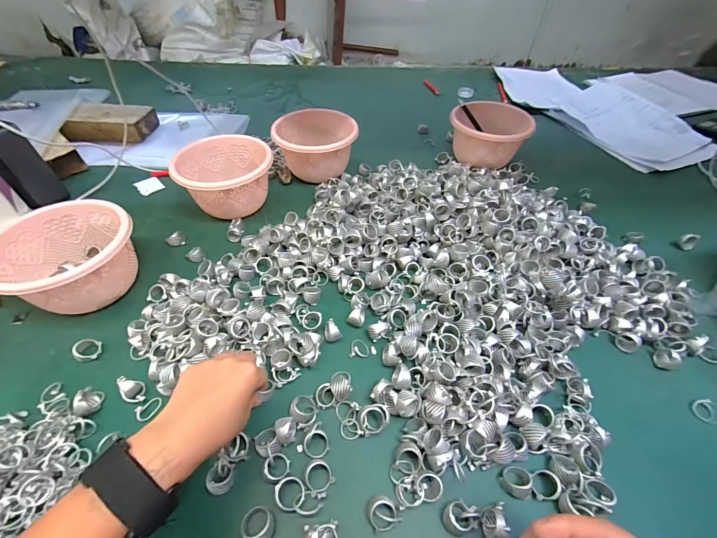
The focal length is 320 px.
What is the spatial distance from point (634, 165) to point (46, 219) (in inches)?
39.81

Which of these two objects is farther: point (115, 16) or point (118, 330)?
point (115, 16)

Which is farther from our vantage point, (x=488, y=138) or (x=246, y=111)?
(x=246, y=111)

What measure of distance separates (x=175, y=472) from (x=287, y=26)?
2.206m

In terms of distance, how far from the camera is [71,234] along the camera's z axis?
1.444 ft

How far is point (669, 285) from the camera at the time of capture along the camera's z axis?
1.372 feet

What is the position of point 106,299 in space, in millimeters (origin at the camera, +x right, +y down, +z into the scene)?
(-313, 38, 401)

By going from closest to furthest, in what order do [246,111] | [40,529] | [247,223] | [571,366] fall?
1. [40,529]
2. [571,366]
3. [247,223]
4. [246,111]

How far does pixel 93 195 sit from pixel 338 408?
23.02 inches

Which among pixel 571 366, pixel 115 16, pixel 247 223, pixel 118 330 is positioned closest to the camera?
pixel 571 366

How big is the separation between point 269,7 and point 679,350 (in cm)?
221.6

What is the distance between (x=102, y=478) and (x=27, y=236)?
37.6cm

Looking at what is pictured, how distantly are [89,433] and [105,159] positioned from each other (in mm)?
584

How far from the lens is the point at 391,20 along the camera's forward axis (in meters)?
2.051

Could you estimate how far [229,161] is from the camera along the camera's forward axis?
57.0cm

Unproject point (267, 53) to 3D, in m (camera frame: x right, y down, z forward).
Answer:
(-0.438, -1.041, 1.561)

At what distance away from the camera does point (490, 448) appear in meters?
0.295

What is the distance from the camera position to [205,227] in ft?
1.727

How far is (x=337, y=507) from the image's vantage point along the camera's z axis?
0.279 m

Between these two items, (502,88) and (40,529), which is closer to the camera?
(40,529)

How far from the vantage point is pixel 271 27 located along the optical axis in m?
1.821

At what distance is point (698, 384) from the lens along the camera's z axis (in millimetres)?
351

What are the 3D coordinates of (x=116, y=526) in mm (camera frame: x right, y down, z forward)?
(-136, 145, 182)
